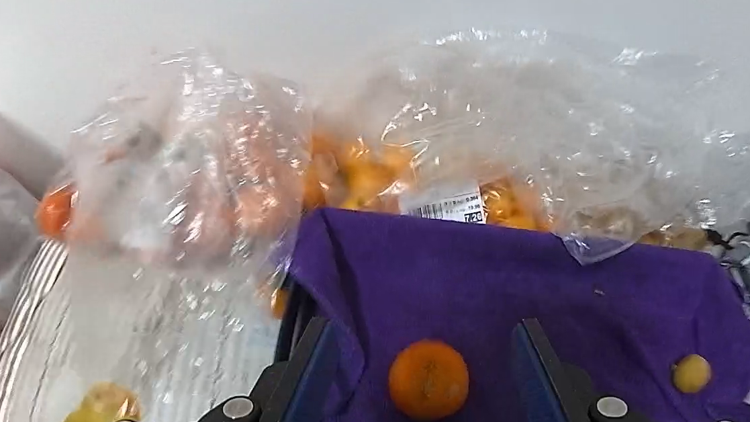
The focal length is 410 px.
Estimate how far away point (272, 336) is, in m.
0.22
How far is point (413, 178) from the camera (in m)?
0.27
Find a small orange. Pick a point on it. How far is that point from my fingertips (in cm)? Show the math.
Where the fingertips would meet: pixel (423, 331), depth ≈ 13.1 cm
Small orange: pixel (429, 373), depth ≈ 19.0 cm
Forward = object depth - fingertip depth = 19.0 - 13.1 = 5.9 cm
Right of the fingertips ≈ 0.2 cm
Down from the fingertips ≈ 3.7 cm
Distance = √(forward² + right² + down²) = √(5.9² + 0.2² + 3.7²) = 7.0 cm
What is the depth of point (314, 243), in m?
0.23
